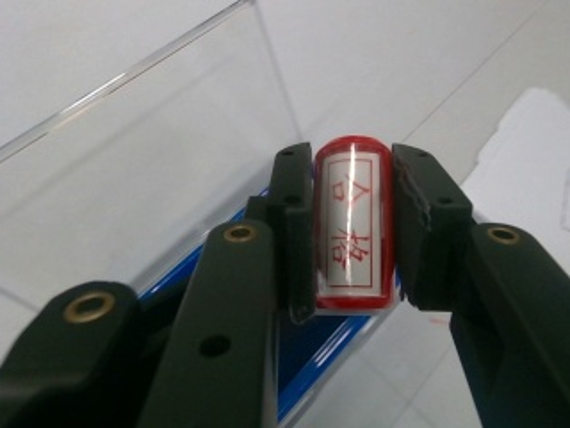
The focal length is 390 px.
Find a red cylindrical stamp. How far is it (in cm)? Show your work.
Pixel: (353, 159)
Edge pixels: (354, 136), (354, 309)
Apparent size = 309 - 136 = 173 px
Real size ≈ 4.7 cm
Distance from the camera = focal length * real size / apparent size = 390 * 4.7 / 173 = 10.6 cm
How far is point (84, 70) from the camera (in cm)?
24.2
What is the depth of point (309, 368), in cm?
16.9
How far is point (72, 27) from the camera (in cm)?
25.5
